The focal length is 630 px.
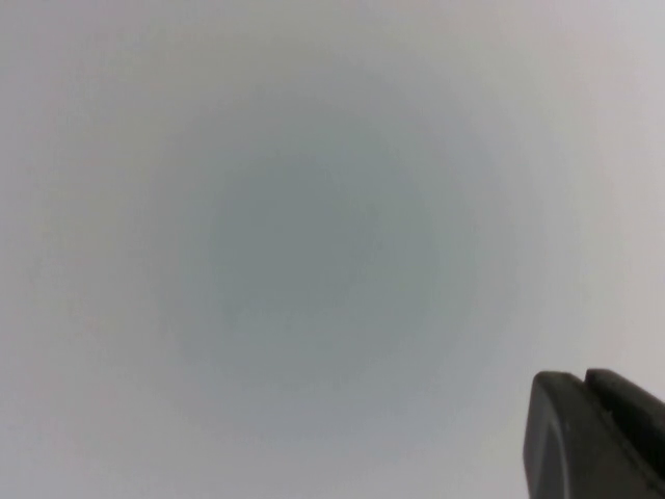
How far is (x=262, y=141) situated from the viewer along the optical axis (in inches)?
14.75

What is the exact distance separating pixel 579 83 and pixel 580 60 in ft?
0.043

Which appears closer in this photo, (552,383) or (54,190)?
(552,383)

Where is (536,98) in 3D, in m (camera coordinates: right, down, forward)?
(0.122, -0.094, 0.371)

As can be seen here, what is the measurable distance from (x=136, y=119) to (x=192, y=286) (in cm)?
10.5

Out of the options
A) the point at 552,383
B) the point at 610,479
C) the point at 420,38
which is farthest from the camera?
the point at 420,38

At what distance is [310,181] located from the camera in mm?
377

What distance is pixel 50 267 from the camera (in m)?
0.386

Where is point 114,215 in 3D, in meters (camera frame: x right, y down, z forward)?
(-0.129, -0.026, 0.382)

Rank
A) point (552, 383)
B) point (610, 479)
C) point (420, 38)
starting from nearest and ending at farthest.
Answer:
point (610, 479), point (552, 383), point (420, 38)

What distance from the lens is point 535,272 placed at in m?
0.382

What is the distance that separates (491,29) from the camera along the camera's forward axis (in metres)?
0.367

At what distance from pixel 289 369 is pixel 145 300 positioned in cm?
9.8

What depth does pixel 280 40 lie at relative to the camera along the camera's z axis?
0.368m

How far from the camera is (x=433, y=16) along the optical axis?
36.7cm

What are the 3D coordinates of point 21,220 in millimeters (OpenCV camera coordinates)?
(-186, -22, 383)

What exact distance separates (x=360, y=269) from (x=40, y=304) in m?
0.197

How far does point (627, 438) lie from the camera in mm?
88

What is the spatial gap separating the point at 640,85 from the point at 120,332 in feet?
1.128

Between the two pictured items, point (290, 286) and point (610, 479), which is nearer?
point (610, 479)

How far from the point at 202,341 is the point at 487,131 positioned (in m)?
0.215

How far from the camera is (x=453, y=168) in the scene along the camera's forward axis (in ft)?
1.231

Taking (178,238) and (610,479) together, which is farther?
(178,238)
